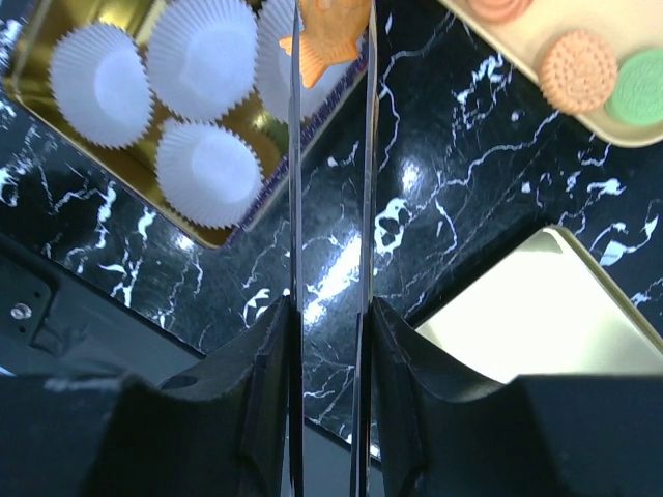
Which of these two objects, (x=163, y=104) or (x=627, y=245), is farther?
(x=627, y=245)

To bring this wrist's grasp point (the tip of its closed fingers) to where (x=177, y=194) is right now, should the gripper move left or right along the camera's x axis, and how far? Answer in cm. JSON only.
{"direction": "left", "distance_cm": 10.4}

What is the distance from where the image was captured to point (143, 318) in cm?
34.3

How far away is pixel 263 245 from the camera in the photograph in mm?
313

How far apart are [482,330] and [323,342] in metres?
0.125

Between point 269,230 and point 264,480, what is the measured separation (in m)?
0.245

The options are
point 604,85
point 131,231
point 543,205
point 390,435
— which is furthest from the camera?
point 131,231

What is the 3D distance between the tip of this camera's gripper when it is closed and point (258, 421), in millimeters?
82

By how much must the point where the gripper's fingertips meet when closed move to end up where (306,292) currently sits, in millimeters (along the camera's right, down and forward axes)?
(-22, 12, 172)

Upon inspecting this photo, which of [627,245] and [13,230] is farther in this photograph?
[13,230]

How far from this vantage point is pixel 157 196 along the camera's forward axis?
27.4 centimetres

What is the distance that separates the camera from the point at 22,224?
1.079 ft

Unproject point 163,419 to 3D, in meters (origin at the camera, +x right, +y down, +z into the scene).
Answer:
(-0.017, 0.017, 0.040)

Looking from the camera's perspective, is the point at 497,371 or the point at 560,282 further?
the point at 497,371

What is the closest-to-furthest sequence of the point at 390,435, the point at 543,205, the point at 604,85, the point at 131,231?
the point at 390,435 → the point at 604,85 → the point at 543,205 → the point at 131,231

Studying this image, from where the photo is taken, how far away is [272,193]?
26.4cm

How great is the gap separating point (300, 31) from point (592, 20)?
183 millimetres

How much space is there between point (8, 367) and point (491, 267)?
42.9 cm

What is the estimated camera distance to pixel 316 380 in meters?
0.343

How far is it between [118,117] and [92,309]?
0.567 feet

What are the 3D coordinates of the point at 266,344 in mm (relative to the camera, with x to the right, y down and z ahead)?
(-16, 22, 97)

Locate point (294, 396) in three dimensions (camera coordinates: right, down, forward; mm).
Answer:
(-12, 44, 123)

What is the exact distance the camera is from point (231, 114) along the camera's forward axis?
0.253 metres

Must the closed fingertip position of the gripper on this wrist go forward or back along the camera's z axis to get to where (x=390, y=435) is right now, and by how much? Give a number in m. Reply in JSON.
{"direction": "back", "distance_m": 0.069}

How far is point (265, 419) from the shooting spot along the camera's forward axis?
76 mm

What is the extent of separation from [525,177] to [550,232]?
1.68 inches

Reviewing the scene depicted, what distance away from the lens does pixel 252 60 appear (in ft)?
0.789
